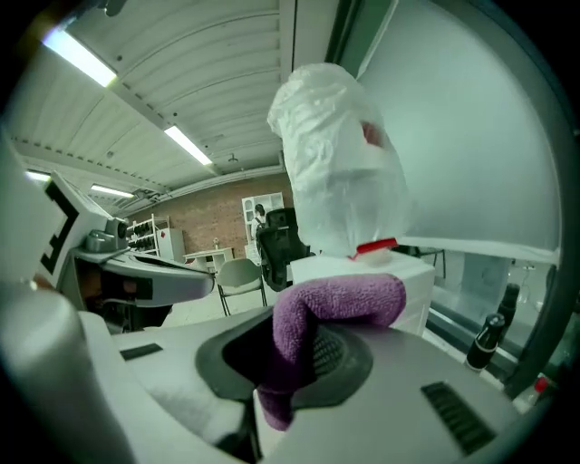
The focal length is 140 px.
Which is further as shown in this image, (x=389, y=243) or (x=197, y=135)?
(x=197, y=135)

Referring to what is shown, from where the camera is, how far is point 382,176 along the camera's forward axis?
0.20m

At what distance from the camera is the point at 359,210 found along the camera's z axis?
0.21m

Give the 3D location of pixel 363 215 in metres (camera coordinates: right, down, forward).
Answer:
(0.122, -0.037, 0.212)

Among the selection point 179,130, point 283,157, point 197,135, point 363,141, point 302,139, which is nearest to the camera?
point 363,141

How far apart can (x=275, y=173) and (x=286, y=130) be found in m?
3.39

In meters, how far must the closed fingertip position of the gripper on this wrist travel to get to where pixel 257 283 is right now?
1.38

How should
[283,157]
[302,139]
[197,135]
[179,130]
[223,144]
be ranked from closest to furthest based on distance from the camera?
[302,139] → [179,130] → [197,135] → [223,144] → [283,157]

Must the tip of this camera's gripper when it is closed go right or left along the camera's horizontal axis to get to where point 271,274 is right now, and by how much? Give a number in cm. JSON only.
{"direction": "left", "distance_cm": 17.8}

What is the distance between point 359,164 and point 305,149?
3.97 inches

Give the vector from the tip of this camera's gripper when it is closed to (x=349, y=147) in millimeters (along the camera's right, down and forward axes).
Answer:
(105, -203, 88)

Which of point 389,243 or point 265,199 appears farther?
point 265,199

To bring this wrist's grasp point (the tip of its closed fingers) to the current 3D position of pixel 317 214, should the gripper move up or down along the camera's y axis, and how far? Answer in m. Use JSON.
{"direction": "up", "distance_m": 0.095}

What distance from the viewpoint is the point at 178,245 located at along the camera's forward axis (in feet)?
10.16

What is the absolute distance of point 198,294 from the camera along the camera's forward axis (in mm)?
115

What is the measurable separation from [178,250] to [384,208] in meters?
4.31

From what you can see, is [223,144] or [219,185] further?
[219,185]

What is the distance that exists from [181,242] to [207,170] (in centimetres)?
206.8

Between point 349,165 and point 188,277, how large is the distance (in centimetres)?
26.2

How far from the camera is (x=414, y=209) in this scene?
0.724 ft

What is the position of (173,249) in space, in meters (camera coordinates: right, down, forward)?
(-3.016, 0.317, 2.903)

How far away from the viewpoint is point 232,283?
1149 millimetres

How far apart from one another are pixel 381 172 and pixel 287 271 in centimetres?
112.7

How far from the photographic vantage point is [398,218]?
0.22 m

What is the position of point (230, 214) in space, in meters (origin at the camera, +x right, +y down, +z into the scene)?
(-1.563, -0.600, 3.382)

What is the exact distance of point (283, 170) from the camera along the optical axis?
3243mm

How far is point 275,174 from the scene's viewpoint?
334.4 centimetres
